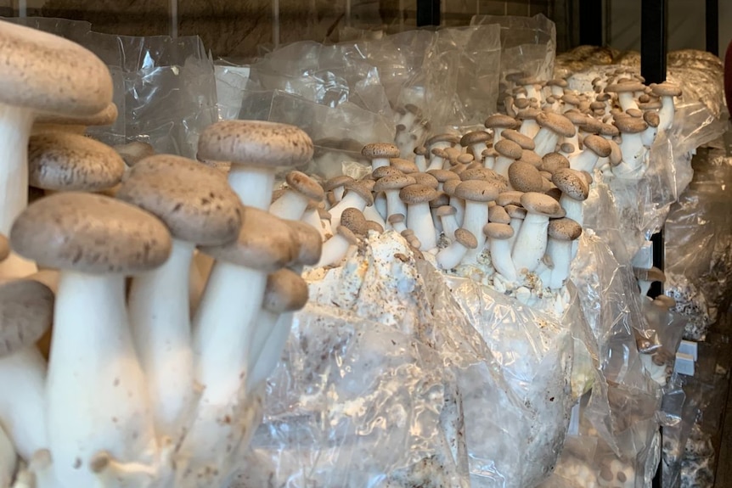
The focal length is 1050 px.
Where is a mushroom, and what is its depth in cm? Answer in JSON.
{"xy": [168, 284], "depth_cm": 42.5}
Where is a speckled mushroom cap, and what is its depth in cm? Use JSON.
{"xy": [90, 234], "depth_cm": 36.9}
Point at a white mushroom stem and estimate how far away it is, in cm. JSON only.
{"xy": [166, 338], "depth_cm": 42.6}
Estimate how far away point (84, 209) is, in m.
0.375
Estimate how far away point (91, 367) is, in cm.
40.4
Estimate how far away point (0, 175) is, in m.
0.429
